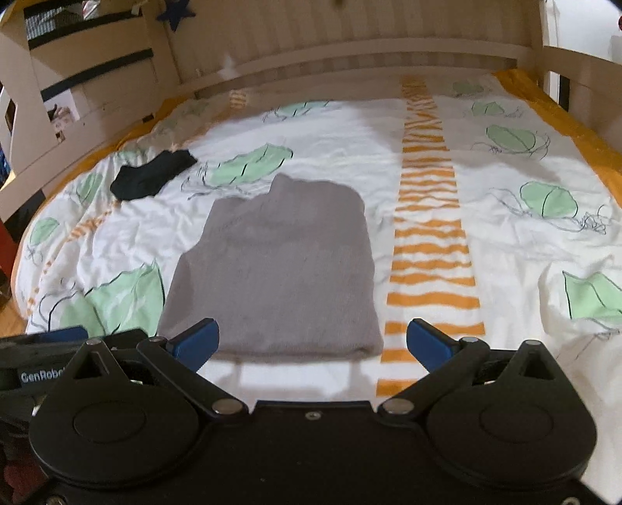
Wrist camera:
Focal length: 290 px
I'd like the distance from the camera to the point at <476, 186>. Around 41.0 cm.
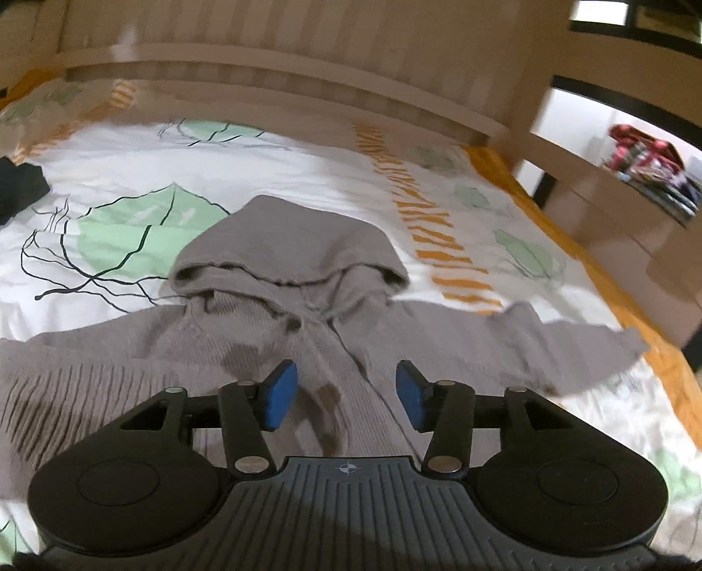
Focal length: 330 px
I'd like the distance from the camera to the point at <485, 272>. Around 46.6 cm.
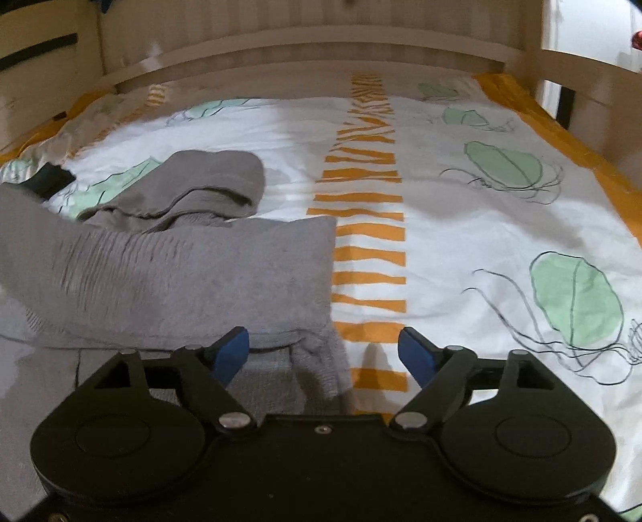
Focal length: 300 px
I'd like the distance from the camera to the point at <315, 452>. Around 4.9 cm.
